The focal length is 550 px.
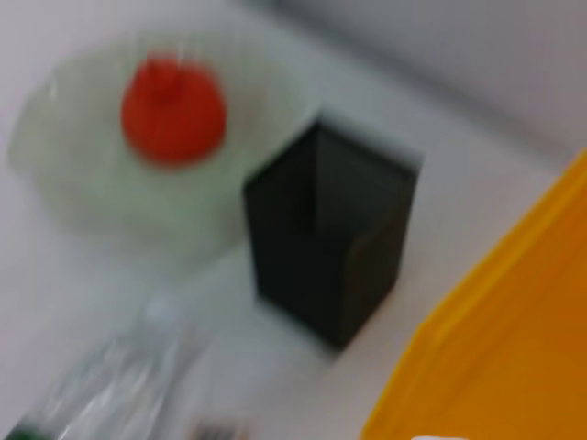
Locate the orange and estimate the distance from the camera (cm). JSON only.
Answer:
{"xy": [174, 110], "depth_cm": 43.3}

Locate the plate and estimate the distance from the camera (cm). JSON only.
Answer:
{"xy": [64, 173], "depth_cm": 43.5}

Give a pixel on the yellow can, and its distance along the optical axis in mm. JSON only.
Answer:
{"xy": [496, 368], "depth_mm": 346}

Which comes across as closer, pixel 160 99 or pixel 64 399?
pixel 64 399

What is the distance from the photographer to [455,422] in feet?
1.07

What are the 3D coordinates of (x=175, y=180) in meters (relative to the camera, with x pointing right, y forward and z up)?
(-0.102, 0.455, 0.034)

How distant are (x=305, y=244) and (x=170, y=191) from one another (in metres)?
0.19

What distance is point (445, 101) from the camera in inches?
20.48

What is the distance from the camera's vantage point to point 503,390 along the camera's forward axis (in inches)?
13.25

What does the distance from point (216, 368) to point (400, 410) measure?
5.62 inches

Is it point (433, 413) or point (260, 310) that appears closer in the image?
point (433, 413)

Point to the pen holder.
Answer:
(330, 237)

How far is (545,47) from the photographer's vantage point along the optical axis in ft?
1.44

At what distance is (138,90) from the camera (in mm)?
426

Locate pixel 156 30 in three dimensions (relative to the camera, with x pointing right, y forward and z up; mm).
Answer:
(-154, 602, 205)

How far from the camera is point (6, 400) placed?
13.66 inches

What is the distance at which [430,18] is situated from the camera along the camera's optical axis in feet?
1.62

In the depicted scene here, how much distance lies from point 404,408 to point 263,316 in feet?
0.48

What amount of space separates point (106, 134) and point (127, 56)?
73 millimetres

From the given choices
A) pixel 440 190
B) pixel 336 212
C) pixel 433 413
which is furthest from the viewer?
pixel 440 190

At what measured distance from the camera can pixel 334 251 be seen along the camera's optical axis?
28.8cm
